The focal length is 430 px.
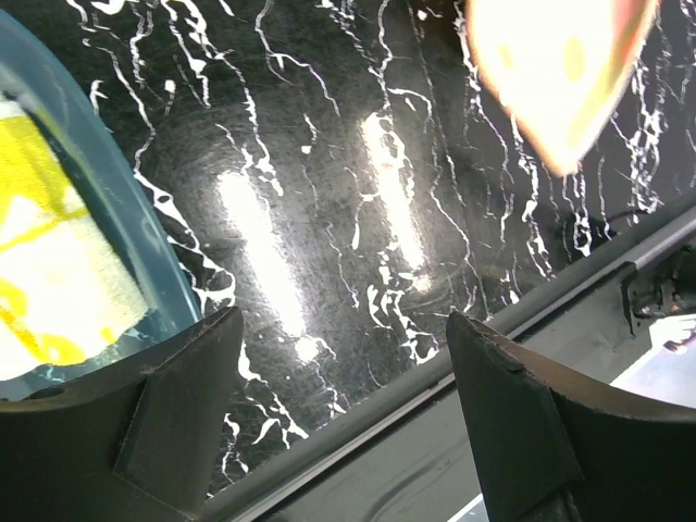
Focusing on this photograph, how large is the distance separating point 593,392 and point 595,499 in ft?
0.067

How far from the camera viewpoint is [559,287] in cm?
42.3

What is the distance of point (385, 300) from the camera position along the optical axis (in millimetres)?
334

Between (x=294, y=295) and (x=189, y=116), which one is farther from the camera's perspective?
(x=294, y=295)

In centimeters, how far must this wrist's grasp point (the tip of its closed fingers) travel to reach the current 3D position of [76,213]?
15.0

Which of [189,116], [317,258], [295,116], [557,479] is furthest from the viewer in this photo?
[317,258]

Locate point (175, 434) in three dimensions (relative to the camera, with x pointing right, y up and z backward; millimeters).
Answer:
(-39, -38, -94)

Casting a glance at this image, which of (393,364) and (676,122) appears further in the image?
(676,122)

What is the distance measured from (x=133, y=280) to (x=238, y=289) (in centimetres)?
7.2

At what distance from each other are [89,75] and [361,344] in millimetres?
246

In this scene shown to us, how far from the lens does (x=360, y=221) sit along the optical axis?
0.314m

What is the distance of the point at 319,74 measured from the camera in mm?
284

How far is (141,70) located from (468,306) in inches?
11.75

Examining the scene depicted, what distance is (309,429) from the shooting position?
32.2 centimetres

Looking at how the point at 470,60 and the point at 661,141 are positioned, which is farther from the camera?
the point at 661,141

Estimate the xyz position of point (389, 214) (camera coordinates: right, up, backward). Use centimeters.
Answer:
(3.1, 3.8, -32.4)

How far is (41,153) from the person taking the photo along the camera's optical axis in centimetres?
19.5

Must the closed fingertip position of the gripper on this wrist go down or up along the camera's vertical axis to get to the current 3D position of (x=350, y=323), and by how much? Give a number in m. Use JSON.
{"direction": "down", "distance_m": 0.025}

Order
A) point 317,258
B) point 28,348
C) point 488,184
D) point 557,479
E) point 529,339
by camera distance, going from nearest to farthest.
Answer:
point 557,479, point 28,348, point 317,258, point 488,184, point 529,339

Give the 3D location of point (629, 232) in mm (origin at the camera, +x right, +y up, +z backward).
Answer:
(305, 36, -459)

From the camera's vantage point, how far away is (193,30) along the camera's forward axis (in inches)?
9.73

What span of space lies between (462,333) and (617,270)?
41.6cm

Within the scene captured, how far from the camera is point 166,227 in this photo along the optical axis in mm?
258

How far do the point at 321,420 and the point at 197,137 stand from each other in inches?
8.66

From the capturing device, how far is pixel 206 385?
11.2 cm

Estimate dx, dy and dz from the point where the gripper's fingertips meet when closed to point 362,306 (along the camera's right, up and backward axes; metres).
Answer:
(0.012, -0.012, -0.177)

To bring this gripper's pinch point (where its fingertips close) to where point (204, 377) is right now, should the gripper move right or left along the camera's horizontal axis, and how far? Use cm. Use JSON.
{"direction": "left", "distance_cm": 3.6}
